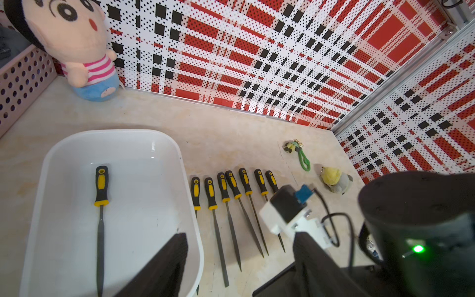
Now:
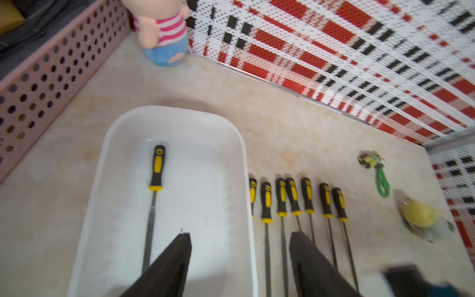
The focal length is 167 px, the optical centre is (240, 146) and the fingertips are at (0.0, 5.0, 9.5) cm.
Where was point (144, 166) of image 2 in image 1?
[87, 187]
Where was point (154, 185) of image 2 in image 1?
[99, 201]
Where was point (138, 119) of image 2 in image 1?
[74, 144]
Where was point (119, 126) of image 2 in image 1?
[55, 153]
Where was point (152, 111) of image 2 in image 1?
[87, 136]
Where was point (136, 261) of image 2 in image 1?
[90, 270]
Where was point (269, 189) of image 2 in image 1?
[211, 183]
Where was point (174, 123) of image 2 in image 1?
[112, 144]
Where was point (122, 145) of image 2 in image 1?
[61, 171]
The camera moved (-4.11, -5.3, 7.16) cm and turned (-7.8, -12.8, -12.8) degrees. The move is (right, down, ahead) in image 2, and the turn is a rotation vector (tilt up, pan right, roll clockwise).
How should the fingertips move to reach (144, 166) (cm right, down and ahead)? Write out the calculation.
Same point in image 1: (87, 187)
Lens distortion: small
With the camera's turn undone = (87, 187) rotated by (7.8, 12.8, 12.8) degrees = (144, 134)
Shift in y = 134 − 166 = -32 px
Pixels from centre = 134 − 146 = -12 px
Depth = (focal length × move down − pixels from centre × move ahead) / shift = (167 × (-5.3) − (-12) × 7.16) / (-32) = (-885.1 − (-85.92)) / (-32) = -799.18 / (-32) = 25.0 cm
Right of the camera ≈ -14.4 cm
Down from the camera ≈ 2.7 cm
Offset = (right, down, depth) − fingertips = (-14.4, 2.7, 25.0) − (0.0, 5.0, 9.5) = (-14.4, -2.3, 15.5) cm
Between the fingers? no
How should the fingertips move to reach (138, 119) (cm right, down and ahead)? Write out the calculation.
Same point in image 1: (74, 144)
Lens distortion: small
With the camera's turn undone = (74, 144) rotated by (7.8, 12.8, 12.8) degrees = (139, 95)
Shift in y = 95 − 119 = -24 px
Pixels from centre = 95 − 146 = -51 px
Depth = (focal length × move down − pixels from centre × move ahead) / shift = (167 × (-5.3) − (-51) × 7.16) / (-24) = (-885.1 − (-365.16)) / (-24) = -519.94 / (-24) = 21.7 cm
Right of the camera ≈ -13.2 cm
Down from the camera ≈ -3.3 cm
Offset = (right, down, depth) − fingertips = (-13.2, -3.3, 21.7) − (0.0, 5.0, 9.5) = (-13.2, -8.3, 12.2) cm
Between the fingers? no
